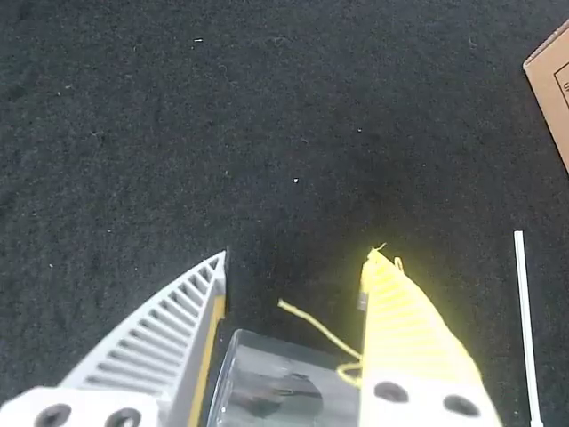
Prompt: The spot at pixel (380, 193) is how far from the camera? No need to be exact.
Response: Roughly 211 mm from the viewpoint.

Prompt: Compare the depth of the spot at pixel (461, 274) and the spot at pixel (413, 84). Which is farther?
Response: The spot at pixel (413, 84) is the farther one.

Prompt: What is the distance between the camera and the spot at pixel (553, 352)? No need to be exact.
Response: Looks like 191 mm.

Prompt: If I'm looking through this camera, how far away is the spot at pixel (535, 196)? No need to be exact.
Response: The spot at pixel (535, 196) sits about 223 mm away.

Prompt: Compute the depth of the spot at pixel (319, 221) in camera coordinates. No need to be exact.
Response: That's 201 mm.

